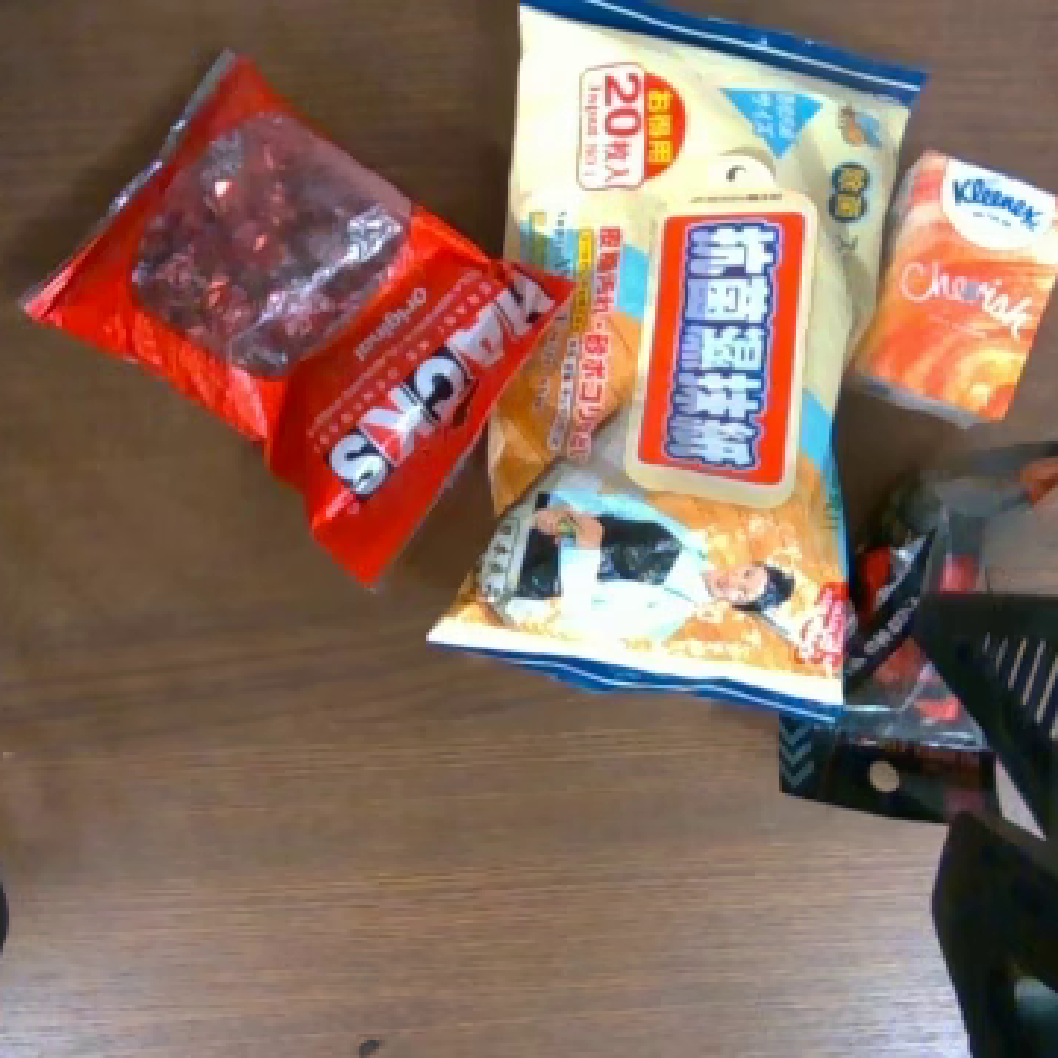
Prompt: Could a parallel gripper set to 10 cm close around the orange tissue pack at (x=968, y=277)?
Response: Yes.

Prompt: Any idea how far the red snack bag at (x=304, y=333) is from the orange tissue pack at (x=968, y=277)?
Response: 21.1 cm.

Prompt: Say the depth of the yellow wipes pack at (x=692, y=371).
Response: 29.2 cm.

